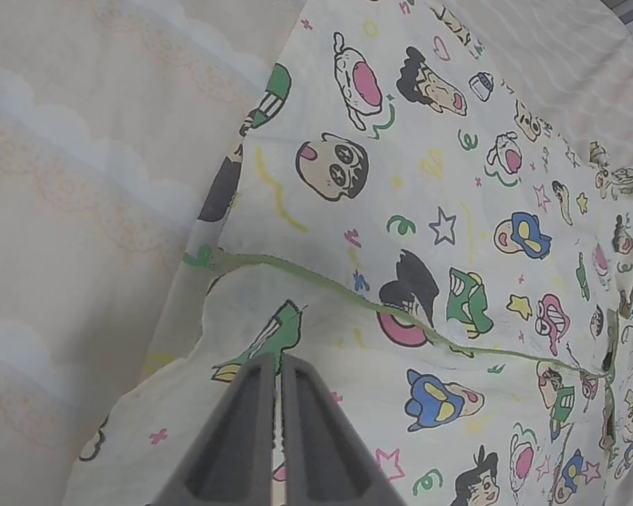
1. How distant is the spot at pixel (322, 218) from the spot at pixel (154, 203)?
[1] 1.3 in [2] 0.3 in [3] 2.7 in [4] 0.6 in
3
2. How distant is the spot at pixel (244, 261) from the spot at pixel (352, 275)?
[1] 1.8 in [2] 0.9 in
1
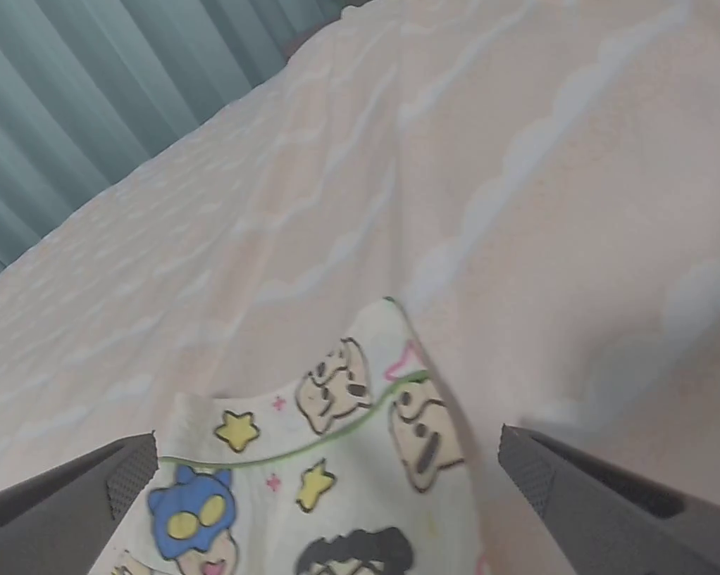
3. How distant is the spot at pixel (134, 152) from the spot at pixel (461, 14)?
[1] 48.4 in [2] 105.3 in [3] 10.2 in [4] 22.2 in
1
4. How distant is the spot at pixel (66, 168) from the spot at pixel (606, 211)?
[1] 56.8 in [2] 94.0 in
1
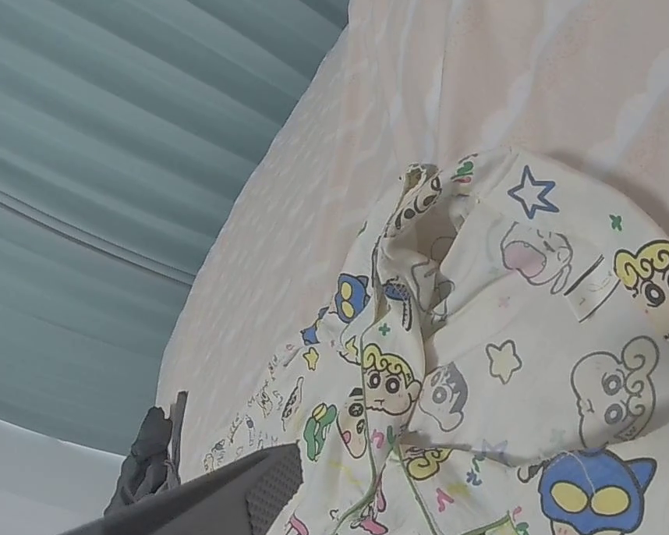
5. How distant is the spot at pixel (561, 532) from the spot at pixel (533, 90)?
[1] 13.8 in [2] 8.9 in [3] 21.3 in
2
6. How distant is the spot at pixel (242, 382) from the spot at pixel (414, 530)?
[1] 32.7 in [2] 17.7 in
2
